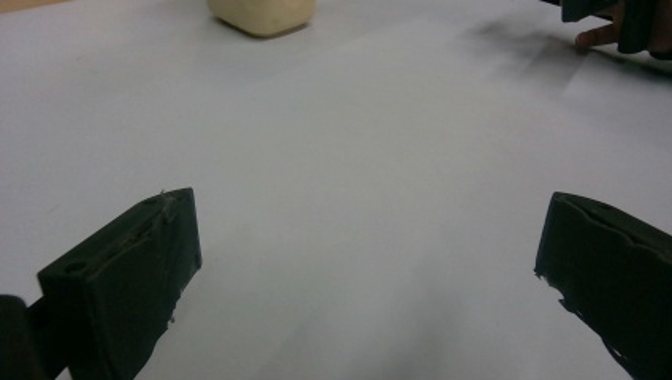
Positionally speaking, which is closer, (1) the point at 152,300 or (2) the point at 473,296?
(1) the point at 152,300

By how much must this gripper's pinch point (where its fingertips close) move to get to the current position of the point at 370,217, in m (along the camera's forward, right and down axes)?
(0.064, 0.008, 0.007)

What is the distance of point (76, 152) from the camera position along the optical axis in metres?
0.186

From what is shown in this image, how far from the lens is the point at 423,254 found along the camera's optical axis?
16.6 cm

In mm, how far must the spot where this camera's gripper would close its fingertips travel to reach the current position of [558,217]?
54

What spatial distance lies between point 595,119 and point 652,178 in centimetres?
6.8

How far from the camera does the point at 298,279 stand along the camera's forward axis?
0.490 feet

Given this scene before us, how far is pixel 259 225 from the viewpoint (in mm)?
166

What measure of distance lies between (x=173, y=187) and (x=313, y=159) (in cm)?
7.7

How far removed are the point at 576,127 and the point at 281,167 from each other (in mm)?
230

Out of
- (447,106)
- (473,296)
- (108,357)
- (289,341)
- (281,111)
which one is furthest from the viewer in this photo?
(447,106)

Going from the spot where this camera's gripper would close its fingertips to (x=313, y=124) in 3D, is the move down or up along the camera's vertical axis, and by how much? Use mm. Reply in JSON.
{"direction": "up", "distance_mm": 51}

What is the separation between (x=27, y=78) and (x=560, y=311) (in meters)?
0.340

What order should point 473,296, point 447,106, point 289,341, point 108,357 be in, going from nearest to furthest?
point 108,357 → point 289,341 → point 473,296 → point 447,106

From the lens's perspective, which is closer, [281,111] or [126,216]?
[126,216]

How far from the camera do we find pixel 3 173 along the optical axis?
0.170 metres

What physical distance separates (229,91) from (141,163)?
0.283 ft

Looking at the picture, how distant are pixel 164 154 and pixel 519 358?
19.9 centimetres

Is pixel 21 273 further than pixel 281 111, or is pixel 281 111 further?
pixel 281 111

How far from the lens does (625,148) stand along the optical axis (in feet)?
0.827

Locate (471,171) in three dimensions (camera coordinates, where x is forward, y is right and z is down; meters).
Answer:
(0.213, 0.084, -0.012)

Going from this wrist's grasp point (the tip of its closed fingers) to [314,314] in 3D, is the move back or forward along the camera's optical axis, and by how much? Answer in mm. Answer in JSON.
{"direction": "forward", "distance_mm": 26}

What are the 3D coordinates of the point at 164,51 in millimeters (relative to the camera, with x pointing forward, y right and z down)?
(274, -138, -112)

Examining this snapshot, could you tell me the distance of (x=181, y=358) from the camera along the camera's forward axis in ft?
0.401

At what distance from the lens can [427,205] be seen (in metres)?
0.189

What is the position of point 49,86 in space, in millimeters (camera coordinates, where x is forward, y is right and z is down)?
(225, -189, -69)

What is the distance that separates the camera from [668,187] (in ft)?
0.737
